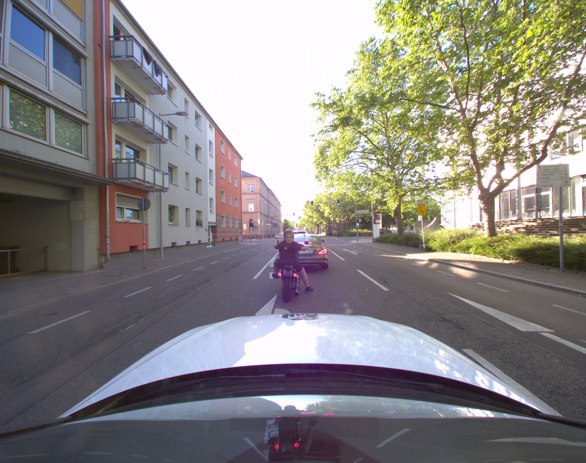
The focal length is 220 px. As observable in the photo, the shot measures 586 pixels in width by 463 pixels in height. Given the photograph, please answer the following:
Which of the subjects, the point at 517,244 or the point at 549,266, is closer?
the point at 549,266

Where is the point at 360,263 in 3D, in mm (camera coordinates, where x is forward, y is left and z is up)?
(10171, -2916, -1535)

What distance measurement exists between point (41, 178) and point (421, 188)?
24086 millimetres

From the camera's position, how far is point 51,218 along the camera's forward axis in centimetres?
905

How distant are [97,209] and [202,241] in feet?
31.8

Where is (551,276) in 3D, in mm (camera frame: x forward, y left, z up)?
(6699, -7783, -1391)

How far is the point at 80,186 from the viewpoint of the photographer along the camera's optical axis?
8728mm

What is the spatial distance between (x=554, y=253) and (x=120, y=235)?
17.7m

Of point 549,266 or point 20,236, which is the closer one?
point 549,266

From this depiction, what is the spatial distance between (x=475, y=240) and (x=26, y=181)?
19.3 m

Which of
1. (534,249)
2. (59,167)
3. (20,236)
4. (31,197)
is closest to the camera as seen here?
(59,167)

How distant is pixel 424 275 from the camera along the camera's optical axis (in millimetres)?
7577

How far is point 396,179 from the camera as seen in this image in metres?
17.6

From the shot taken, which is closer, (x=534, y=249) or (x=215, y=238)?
(x=534, y=249)

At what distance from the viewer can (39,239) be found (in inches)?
358

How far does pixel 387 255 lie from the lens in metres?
13.6

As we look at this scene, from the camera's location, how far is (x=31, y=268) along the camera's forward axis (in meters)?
8.67

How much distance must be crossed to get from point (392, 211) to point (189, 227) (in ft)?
59.4

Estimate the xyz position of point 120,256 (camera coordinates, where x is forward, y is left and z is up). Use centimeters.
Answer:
(1058, 852, -128)

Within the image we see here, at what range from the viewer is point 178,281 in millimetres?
7253

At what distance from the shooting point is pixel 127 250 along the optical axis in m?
10.8

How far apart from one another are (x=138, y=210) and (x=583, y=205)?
31.4 m

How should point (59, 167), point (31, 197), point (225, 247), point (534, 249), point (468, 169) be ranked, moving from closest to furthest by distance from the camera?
point (59, 167), point (31, 197), point (534, 249), point (468, 169), point (225, 247)
